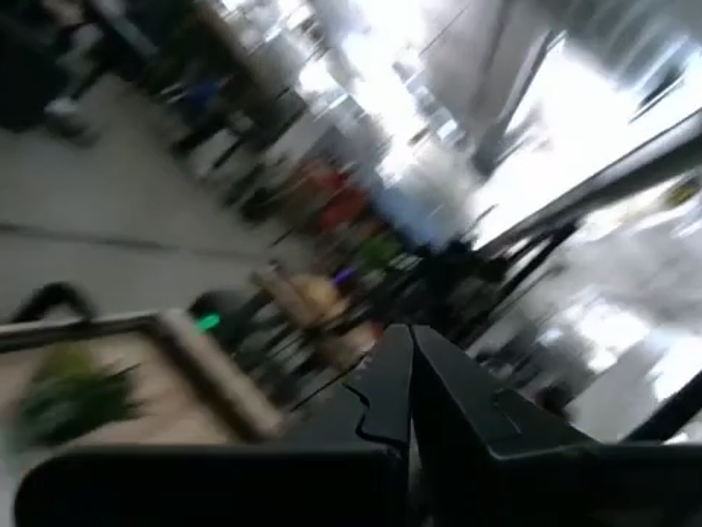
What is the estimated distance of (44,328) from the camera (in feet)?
2.163

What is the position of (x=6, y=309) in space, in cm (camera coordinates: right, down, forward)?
(-140.1, 18.9, 198.3)

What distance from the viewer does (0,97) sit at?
120.49 inches

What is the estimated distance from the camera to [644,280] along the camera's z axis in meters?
3.664

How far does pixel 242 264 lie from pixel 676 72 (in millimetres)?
3891

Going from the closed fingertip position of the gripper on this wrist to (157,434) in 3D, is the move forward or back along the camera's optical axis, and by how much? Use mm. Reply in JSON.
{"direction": "forward", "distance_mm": 579}

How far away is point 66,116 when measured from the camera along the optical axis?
3961 millimetres

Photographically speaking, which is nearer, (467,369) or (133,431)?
(467,369)

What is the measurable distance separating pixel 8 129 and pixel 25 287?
164.0 centimetres

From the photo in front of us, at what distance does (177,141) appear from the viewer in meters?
5.319

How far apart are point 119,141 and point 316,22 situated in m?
2.303

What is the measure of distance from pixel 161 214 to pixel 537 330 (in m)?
3.517

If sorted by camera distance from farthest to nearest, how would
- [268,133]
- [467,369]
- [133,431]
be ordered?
[268,133] → [133,431] → [467,369]

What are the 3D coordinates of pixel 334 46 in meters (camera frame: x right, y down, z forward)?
(-0.156, -2.106, 4.609)

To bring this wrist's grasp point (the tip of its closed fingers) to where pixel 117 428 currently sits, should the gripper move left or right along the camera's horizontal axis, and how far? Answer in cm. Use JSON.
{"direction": "left", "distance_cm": 32.3}

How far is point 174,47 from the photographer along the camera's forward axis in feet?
16.028

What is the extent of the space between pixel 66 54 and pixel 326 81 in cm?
221.1

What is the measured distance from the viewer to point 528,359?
13.782ft

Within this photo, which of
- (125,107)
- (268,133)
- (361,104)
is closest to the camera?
(361,104)

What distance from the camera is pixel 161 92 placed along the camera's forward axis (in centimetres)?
502.6

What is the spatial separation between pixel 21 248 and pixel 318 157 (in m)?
2.909

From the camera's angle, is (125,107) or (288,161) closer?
(288,161)

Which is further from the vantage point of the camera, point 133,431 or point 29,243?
point 29,243

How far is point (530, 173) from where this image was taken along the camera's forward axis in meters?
3.791

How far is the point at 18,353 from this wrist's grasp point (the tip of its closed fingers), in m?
0.667

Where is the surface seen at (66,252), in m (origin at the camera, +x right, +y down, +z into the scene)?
(-1.574, -0.060, 2.692)

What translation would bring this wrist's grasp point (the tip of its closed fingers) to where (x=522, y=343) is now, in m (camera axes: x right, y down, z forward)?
(1.551, 0.706, 4.113)
